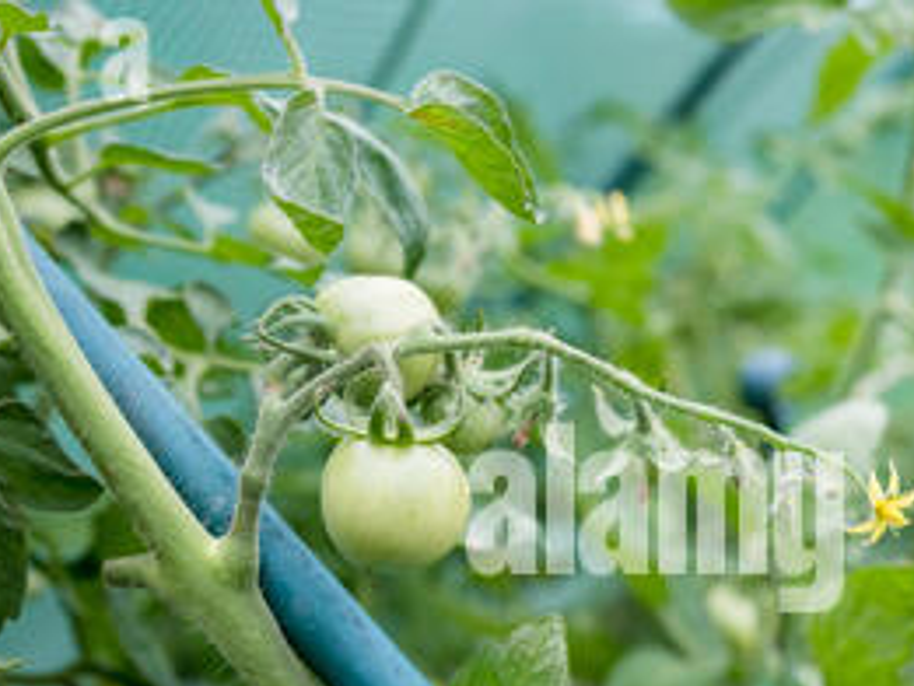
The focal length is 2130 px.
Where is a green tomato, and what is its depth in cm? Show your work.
Position in the image: (393, 502)
Opposite edges: (323, 495), (467, 509)
Apparent span = √((467 − 323)² + (509 − 495)²) = 145 px
Real span ≈ 3.5 cm
Distance from the camera = focal length × real span / apparent span = 2130 × 3.5 / 145 = 51.4 cm
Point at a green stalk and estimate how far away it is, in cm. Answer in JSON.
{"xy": [180, 551], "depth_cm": 52.5}
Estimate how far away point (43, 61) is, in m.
0.685
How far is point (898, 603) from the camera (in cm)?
70.9
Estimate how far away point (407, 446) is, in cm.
52.0
